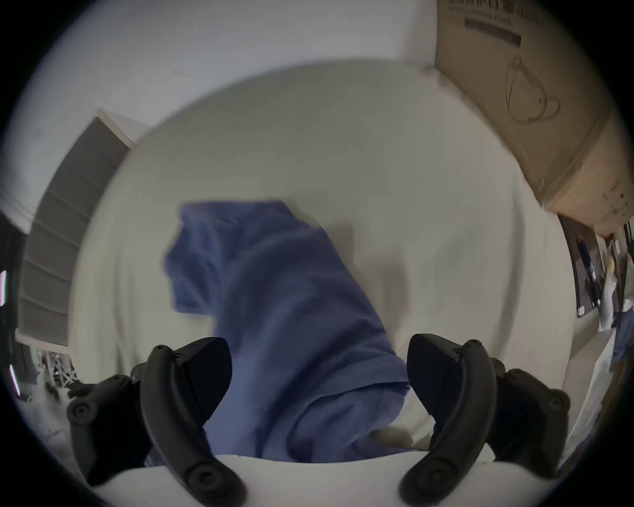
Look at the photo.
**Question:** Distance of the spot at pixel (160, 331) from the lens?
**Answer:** 15.2cm

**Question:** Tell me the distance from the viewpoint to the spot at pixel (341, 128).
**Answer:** 21.1cm

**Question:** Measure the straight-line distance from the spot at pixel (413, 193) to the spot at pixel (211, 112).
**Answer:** 50.6cm

